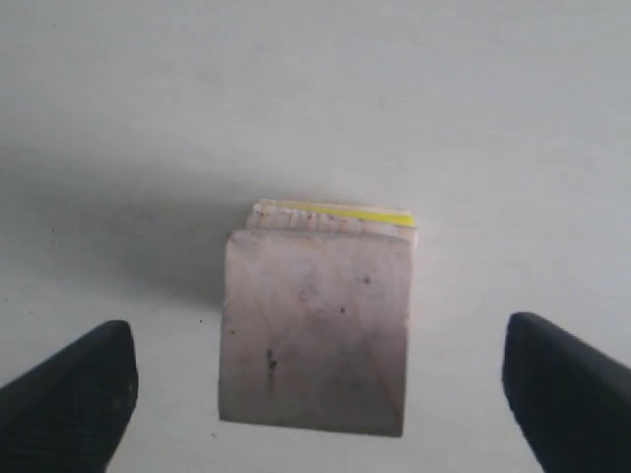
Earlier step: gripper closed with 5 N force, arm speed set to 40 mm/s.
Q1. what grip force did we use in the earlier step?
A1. 5 N

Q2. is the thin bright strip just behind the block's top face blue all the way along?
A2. No, it's yellow.

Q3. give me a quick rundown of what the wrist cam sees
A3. A pale, squarish block with wood-like grain and a few dark marks sits near the middle of a plain light grey surface. A narrow yellow strip shows along its far edge, and a soft shadow falls to the left. Two dark gripper fingers are visible at the lower left and lower right.

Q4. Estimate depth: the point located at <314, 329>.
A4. ~10.2 cm

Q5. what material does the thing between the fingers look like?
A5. It looks like wood, judging by the grain and knots on its top face.

